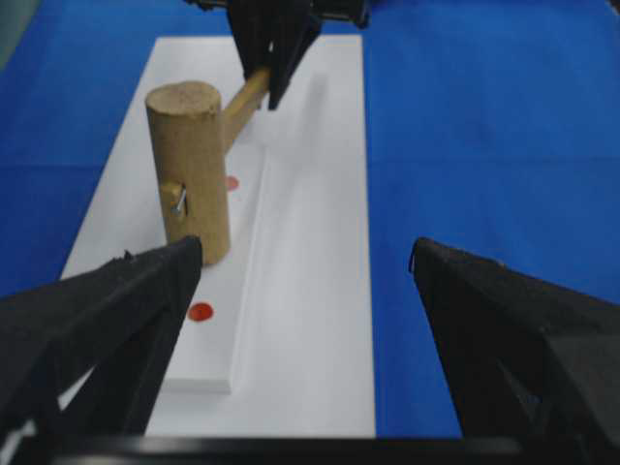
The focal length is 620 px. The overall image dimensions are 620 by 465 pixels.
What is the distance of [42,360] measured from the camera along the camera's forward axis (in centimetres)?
9.0

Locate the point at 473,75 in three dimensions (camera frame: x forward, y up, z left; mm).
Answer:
(620, 155, -175)

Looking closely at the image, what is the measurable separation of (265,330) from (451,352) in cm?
29.2

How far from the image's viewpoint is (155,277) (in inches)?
5.19

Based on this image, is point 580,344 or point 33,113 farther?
point 33,113

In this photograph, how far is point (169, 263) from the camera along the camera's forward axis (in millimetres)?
140

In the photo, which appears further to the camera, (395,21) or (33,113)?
(395,21)

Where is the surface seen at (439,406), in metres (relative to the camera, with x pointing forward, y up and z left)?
(0.380, -0.109, -0.086)

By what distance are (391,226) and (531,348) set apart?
39.3cm

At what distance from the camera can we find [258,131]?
22.38 inches

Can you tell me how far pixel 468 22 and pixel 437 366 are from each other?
0.442 metres

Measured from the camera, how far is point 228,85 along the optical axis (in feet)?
2.030

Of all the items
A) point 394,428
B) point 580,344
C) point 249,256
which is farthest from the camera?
point 249,256

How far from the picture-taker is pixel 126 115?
59.2cm

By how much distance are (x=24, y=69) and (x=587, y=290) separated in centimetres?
58.2

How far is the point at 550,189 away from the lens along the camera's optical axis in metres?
0.508

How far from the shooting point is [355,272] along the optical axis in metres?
0.453

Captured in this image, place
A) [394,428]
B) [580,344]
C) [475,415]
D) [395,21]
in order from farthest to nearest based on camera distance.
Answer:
[395,21], [394,428], [475,415], [580,344]

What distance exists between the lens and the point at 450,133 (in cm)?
56.1

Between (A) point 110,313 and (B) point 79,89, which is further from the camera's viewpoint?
(B) point 79,89

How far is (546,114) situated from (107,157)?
40.6 cm

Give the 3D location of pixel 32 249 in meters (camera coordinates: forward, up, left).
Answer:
(0.480, -0.016, 0.208)

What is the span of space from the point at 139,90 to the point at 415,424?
423mm
